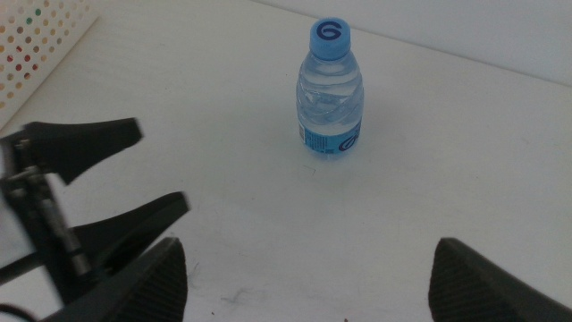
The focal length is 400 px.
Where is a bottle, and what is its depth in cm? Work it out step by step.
Location: (331, 94)
Opposite edges: (297, 85), (363, 85)
Size in the image = 363 - 297 = 66 px
Real size ~ 6.0 cm
Depth = focal length * real size / size in the image = 400 * 6.0 / 66 = 36.4 cm
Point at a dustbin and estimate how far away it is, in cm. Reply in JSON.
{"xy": [36, 36], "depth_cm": 49.7}
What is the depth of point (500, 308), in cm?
8.3
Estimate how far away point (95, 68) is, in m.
0.534
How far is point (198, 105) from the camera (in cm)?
49.5
